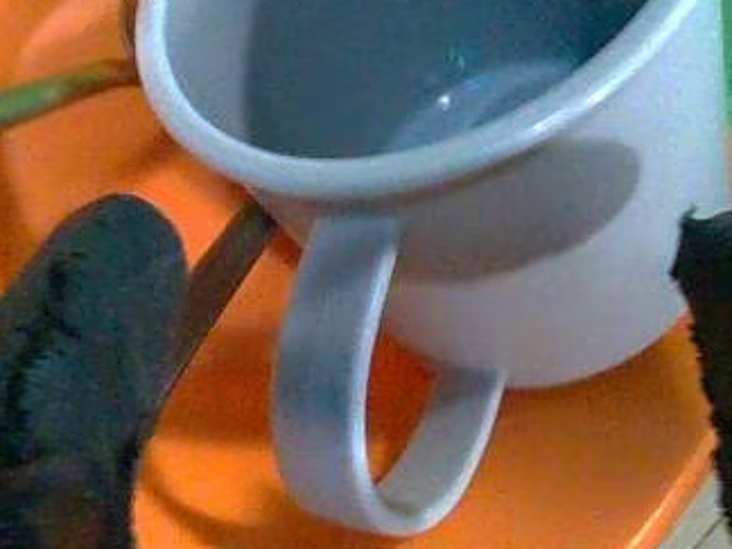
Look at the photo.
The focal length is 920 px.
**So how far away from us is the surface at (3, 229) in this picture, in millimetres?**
143 millimetres

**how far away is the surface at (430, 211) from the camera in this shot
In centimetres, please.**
11.3 centimetres

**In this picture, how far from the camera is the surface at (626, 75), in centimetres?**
10.4 centimetres

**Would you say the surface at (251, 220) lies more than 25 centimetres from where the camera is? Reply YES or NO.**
NO

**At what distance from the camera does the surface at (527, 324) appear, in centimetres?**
13.7 centimetres

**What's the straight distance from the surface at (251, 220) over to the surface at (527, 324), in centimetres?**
4.5 centimetres

